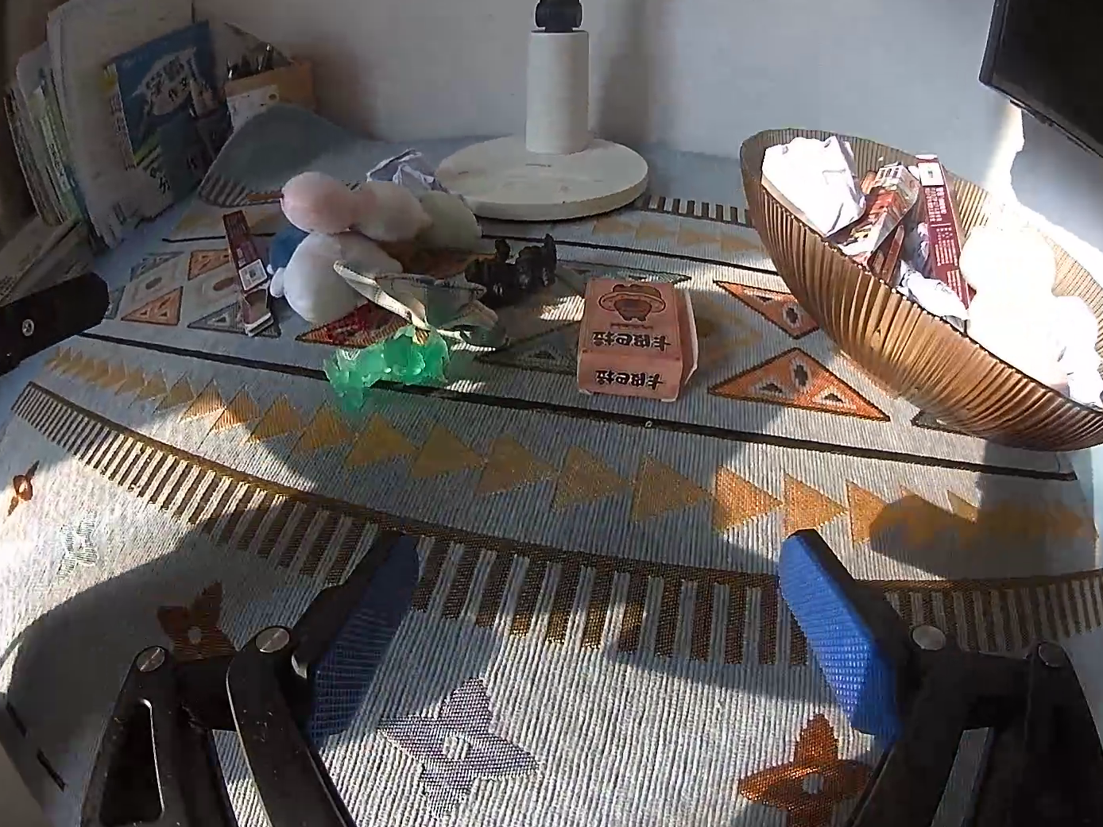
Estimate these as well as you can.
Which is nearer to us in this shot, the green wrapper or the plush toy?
green wrapper

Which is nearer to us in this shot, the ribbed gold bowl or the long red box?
ribbed gold bowl

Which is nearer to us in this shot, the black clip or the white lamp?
black clip

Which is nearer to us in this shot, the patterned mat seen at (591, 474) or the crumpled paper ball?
patterned mat

